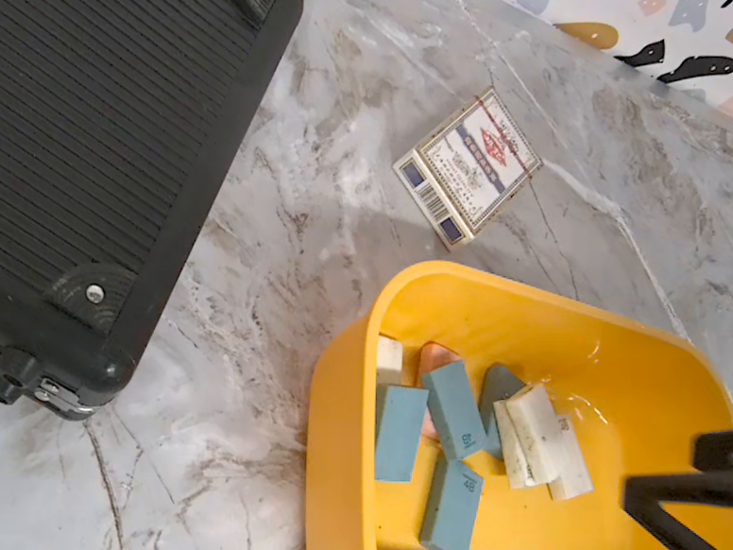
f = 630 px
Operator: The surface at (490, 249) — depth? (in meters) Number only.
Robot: 0.428
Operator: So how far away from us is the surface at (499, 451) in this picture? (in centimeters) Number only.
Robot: 35.9
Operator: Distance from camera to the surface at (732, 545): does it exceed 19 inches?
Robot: no
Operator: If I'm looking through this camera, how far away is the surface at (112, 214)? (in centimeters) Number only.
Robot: 21.8
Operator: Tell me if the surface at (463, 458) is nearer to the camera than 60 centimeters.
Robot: yes
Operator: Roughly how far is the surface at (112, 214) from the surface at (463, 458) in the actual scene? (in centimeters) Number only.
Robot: 22.5
